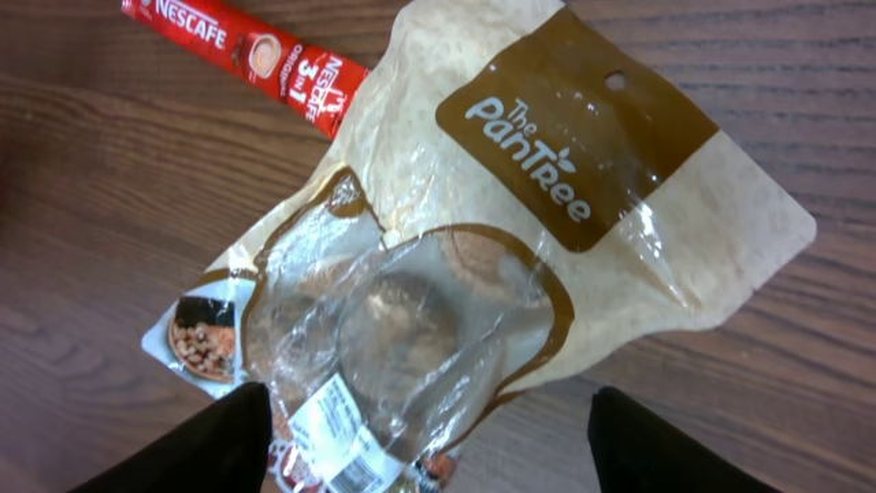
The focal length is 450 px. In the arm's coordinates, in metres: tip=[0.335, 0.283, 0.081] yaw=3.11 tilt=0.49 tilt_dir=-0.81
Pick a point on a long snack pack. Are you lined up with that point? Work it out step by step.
Long snack pack: pixel (534, 219)
Going straight down, the gripper lands at: (499, 329)
Offset right in the image ≈ 0.013 m
Offset up in the image ≈ 0.038 m
Image right, in the arm's axes = (cos(yaw), sin(yaw)) = (cos(3.11), sin(3.11)) = (-1.000, 0.032)
Image up, in the arm's axes = (-sin(yaw), cos(yaw)) = (-0.032, -1.000)
Move = offset right × image right + offset up × image up = 0.013 × (-1.000, 0.032) + 0.038 × (-0.032, -1.000) = (-0.014, -0.038) m
Goal = tip + move = (0.335, 0.283) + (-0.014, -0.038) = (0.321, 0.245) m
Distance to move = √((-0.014)² + (-0.038)²) = 0.040 m
Lined up (within 0.02 m)? 0.040 ≥ 0.02, so no
